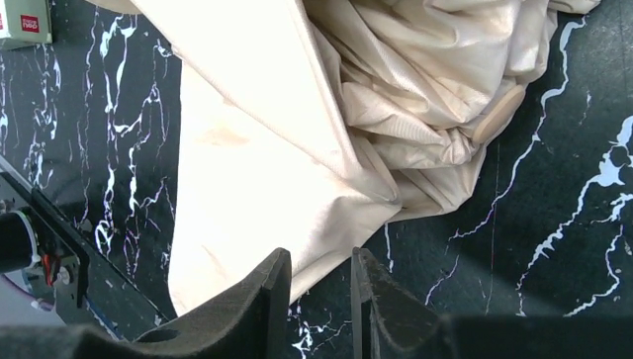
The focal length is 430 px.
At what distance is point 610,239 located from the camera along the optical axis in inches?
6.07

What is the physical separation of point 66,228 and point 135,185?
15.2 cm

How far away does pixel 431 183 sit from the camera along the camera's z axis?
17.5cm

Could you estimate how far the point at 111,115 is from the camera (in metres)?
0.357

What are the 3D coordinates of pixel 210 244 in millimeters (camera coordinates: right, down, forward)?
(-50, 31, 205)

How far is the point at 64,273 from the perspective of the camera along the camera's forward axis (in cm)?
44.5

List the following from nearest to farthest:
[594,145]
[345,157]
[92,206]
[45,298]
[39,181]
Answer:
[345,157], [594,145], [92,206], [39,181], [45,298]

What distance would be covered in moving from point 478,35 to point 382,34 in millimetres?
28

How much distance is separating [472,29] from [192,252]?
16.1 cm

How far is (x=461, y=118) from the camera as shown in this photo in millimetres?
136

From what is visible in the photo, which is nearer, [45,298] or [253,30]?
[253,30]

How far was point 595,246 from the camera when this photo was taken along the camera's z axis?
0.157 meters

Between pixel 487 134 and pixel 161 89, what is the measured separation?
0.238 m

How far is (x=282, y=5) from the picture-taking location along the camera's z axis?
0.113 meters

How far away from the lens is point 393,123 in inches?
5.41

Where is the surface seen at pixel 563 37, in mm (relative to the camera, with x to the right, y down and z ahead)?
(92, -53, 157)

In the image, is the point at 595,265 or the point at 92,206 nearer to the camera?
the point at 595,265
